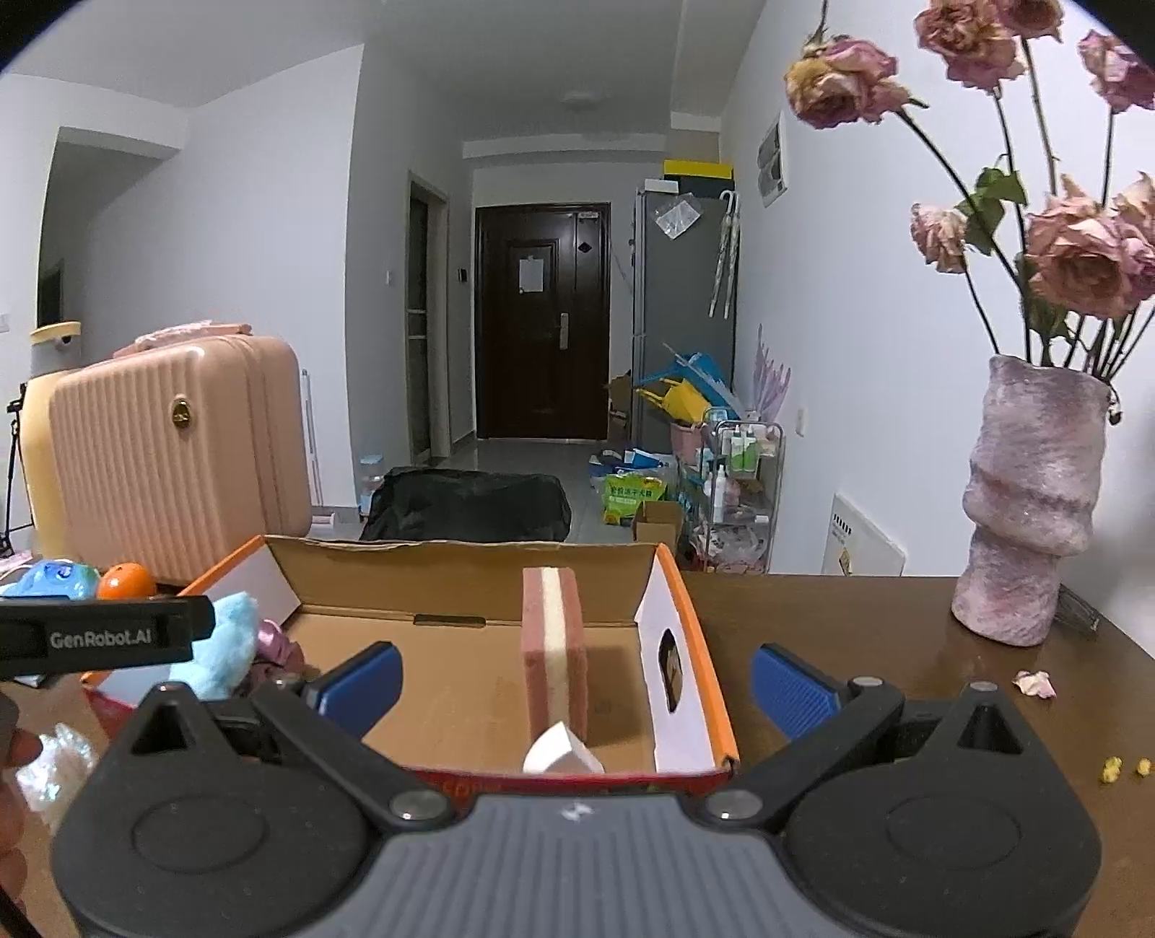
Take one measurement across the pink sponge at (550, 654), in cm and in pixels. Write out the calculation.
Physical span: about 3.2 cm
Opposite edges: (522, 655), (586, 653)
Apparent span = sqrt((586 - 522)^2 + (655 - 653)^2) = 64 px
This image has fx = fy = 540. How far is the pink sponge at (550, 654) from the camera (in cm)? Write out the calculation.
Depth = focal length * physical span / apparent span = 540 * 3.2 / 64 = 27.0 cm
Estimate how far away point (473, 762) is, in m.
0.274
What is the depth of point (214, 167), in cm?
206.5
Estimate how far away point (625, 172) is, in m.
3.864
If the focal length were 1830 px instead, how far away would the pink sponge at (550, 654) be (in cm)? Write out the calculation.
Depth = focal length * physical span / apparent span = 1830 * 3.2 / 64 = 91.5 cm
